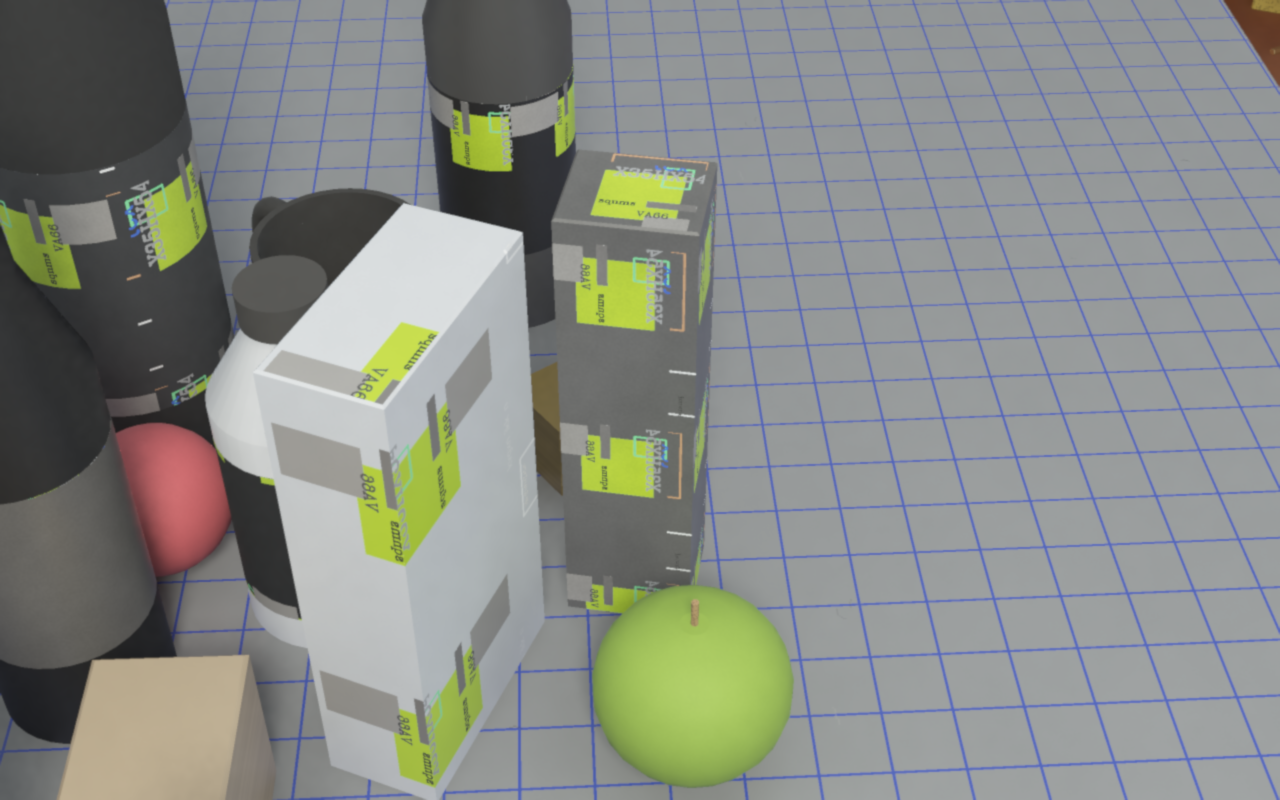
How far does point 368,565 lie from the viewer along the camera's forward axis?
1.611 feet

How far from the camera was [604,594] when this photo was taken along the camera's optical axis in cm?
61.7

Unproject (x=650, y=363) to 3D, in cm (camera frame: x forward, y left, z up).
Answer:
(54.1, -0.3, 1.2)

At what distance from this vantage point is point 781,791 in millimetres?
565

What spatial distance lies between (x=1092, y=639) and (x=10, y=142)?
415 mm

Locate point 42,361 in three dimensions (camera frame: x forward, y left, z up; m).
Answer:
(0.492, 0.174, 0.011)

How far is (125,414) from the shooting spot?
2.115ft

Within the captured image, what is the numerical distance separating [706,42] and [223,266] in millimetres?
308

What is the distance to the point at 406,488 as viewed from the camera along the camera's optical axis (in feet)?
1.55

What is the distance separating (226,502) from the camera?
62.2 cm

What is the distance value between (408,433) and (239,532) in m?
0.15

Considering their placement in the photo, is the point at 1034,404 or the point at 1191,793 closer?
the point at 1191,793

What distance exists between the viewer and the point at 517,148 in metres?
0.69

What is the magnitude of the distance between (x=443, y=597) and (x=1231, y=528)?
32.1 centimetres

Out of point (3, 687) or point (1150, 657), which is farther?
point (1150, 657)

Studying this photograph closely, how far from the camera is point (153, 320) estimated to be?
622 mm

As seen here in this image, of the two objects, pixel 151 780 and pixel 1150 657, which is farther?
pixel 1150 657
